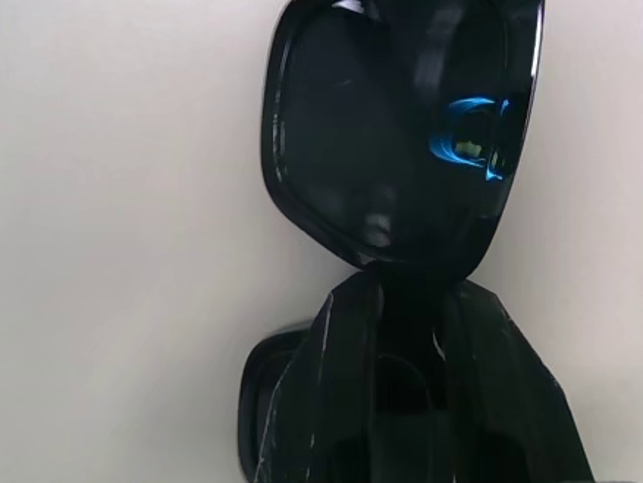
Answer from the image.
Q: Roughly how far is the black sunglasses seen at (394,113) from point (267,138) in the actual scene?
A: About 2.6 cm apart.
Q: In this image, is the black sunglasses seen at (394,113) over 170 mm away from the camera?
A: No.
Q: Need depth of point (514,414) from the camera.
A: Looks like 8.0 cm.
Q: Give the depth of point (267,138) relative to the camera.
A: Depth: 11.7 cm.
